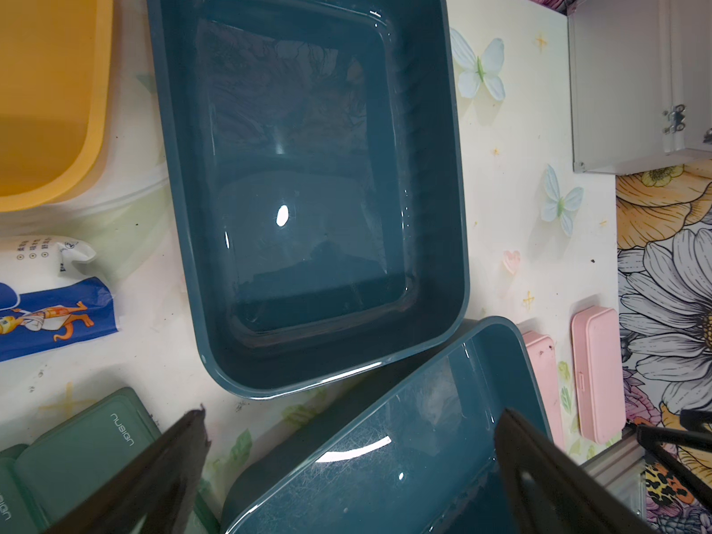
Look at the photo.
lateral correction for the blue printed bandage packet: Left 0.213 m
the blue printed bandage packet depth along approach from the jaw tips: 0.098 m
